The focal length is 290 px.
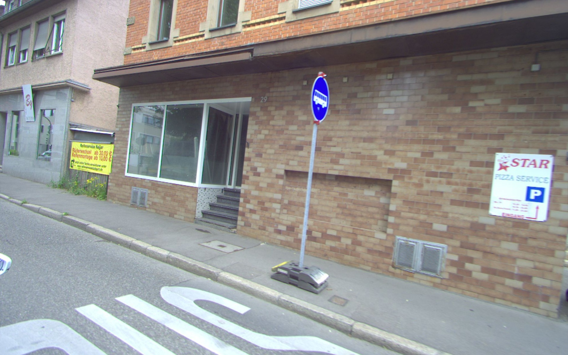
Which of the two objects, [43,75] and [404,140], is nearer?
[404,140]

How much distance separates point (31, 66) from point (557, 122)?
18.2 meters

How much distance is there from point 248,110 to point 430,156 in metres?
4.72

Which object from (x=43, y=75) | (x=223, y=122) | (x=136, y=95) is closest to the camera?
(x=223, y=122)

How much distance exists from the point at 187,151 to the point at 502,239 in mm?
10218

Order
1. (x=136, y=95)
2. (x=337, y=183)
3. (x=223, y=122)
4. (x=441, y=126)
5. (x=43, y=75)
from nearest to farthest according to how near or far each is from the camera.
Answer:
(x=441, y=126), (x=337, y=183), (x=223, y=122), (x=136, y=95), (x=43, y=75)

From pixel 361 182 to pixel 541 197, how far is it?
258cm

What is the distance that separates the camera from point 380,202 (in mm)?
5308

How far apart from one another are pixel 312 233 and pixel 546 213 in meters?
3.60

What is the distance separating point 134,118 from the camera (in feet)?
29.8

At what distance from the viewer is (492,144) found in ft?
14.5

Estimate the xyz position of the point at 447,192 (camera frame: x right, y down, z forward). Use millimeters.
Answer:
(2615, 102, 4709)

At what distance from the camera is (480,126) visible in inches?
177

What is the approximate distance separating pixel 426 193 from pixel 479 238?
98 cm

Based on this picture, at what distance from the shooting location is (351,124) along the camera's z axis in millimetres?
5510

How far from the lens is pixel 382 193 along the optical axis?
5322mm

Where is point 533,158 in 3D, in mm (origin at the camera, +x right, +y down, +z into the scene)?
(3558, -377, 4176)

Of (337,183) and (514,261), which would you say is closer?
(514,261)

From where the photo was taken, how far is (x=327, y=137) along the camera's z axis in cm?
572

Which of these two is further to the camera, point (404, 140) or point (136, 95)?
point (136, 95)

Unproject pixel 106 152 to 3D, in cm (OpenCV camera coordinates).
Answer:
(-605, -109, 991)

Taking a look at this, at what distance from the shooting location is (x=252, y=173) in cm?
663

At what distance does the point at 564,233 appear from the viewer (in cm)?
396
